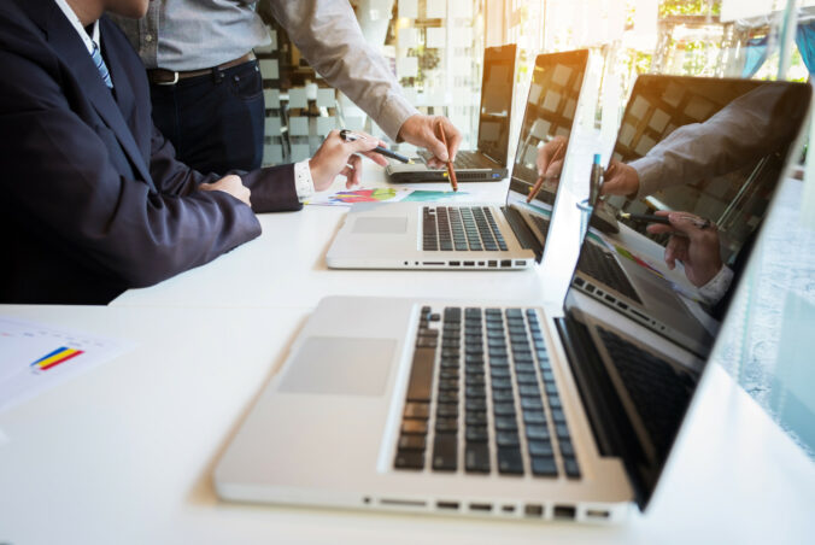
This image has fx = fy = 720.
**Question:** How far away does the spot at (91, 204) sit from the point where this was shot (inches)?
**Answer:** Its depth is about 30 inches.

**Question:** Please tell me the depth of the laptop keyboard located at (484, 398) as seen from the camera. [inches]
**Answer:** Maybe 21 inches.

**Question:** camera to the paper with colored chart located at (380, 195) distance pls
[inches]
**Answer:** Roughly 48 inches.

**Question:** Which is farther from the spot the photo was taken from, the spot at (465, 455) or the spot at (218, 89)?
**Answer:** The more distant is the spot at (218, 89).

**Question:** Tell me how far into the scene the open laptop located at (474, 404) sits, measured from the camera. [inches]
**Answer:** Around 21 inches.

